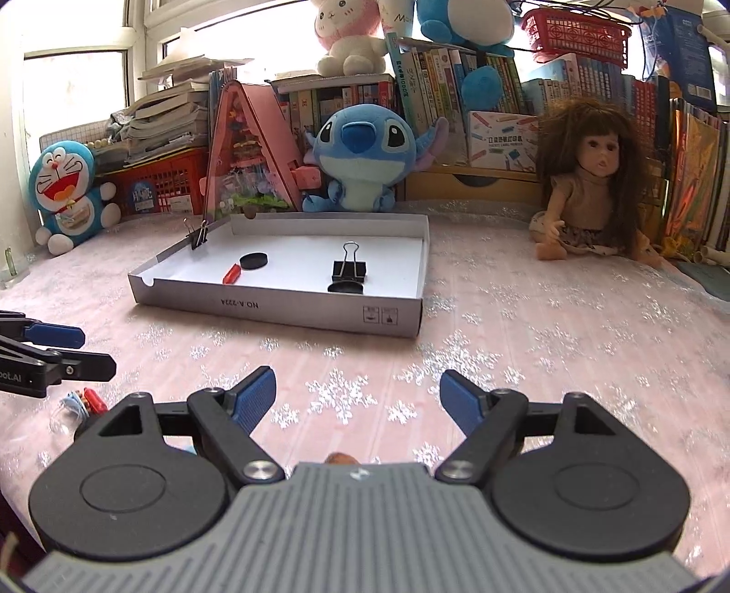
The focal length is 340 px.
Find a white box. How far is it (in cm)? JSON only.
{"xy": [503, 141], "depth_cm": 48.1}
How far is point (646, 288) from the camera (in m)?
0.302
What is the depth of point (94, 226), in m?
0.575
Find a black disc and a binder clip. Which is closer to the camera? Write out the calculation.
Black disc: pixel (252, 260), depth ≈ 38.3 cm
Binder clip: pixel (348, 274), depth ≈ 34.6 cm
Compare the depths: 34.6 < 38.3
Closer to the camera: binder clip
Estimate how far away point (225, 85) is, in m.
0.407
